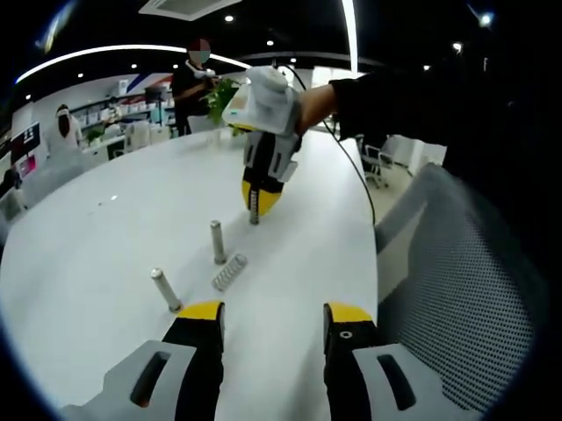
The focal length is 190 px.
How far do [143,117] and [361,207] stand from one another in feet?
14.146

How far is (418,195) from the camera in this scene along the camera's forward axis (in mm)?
240

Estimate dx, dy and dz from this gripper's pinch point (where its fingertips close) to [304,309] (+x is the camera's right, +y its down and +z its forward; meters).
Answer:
(0.022, 0.037, 0.061)

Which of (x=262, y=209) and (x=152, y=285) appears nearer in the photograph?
(x=152, y=285)

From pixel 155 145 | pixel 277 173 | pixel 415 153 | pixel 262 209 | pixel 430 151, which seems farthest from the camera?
pixel 415 153

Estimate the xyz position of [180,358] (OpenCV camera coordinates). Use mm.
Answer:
(-39, 55, 49)

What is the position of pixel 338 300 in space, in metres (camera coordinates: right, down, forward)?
(0.066, 0.093, 0.187)

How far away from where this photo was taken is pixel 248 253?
242mm

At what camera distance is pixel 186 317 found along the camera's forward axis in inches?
3.24

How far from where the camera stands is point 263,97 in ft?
0.520

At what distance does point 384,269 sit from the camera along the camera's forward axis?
0.816 ft

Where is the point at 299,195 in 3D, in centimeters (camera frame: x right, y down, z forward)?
(4.4, -4.9, 40.6)

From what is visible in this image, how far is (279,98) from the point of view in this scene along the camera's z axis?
16.3cm

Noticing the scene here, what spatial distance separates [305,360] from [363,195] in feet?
1.365

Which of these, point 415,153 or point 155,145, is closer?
point 155,145

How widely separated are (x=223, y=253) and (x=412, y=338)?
238mm

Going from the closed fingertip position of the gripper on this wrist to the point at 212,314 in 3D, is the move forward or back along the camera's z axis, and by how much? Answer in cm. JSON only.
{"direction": "back", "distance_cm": 2.6}

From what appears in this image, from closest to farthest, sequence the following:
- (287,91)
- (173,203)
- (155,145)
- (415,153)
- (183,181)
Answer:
1. (287,91)
2. (173,203)
3. (183,181)
4. (155,145)
5. (415,153)

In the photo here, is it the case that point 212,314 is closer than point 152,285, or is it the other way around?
point 212,314

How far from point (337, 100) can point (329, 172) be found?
1.225ft

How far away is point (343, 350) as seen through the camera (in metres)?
0.062

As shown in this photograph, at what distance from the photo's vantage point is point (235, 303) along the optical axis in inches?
6.87

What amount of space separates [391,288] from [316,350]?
0.465 ft

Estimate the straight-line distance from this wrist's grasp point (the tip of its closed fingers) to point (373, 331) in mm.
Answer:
62

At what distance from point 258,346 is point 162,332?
0.311ft

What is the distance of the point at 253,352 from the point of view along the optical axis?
13.2 cm

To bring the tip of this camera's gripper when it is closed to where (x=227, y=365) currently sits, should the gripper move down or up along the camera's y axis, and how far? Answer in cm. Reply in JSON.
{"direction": "down", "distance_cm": 6.7}
